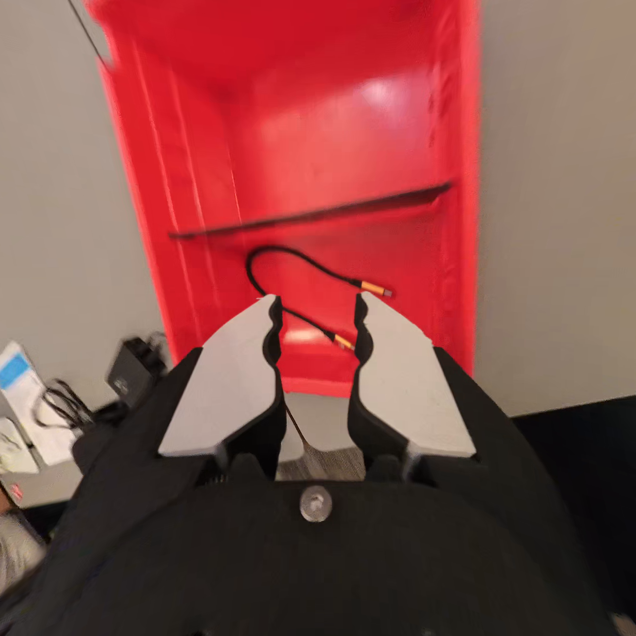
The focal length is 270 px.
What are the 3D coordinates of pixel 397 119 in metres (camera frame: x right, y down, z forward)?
(0.060, -0.151, 0.203)

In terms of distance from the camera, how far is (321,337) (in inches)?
10.91

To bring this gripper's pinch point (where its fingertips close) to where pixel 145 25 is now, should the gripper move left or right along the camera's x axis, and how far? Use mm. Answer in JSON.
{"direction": "left", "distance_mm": 116}

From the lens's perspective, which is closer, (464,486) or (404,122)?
(464,486)

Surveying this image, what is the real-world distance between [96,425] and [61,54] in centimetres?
55.1

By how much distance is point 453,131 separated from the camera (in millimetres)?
132

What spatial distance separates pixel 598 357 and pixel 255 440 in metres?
0.255

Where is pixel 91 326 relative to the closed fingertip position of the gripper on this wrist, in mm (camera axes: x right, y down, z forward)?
(-380, 25, 305)

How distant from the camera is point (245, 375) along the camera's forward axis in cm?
8.1

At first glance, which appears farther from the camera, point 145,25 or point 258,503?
point 145,25

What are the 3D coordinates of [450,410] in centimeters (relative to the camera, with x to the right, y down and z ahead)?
(3.5, 2.4, 7.0)

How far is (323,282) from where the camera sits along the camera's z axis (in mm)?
259

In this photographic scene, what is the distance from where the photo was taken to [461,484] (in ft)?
0.181

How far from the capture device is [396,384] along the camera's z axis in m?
0.078

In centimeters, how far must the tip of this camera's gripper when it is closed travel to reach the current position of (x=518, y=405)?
20.4

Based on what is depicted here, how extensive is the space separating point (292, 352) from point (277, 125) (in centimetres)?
21.7

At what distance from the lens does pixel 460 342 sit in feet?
0.456

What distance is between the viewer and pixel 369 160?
0.217 m

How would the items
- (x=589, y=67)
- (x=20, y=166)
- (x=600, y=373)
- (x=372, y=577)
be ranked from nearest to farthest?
(x=372, y=577), (x=589, y=67), (x=600, y=373), (x=20, y=166)

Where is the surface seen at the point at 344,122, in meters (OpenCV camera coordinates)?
(0.021, -0.159, 0.217)

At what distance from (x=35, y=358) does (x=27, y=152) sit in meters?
0.400

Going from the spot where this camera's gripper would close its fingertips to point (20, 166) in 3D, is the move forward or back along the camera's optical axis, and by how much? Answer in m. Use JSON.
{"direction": "forward", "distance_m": 0.262}

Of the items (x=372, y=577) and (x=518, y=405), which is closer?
(x=372, y=577)

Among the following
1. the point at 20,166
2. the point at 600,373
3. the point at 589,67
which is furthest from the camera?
the point at 20,166

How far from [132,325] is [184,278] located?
0.834ft

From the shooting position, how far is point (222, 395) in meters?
0.075

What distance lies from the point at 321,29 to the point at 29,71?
42.1 centimetres
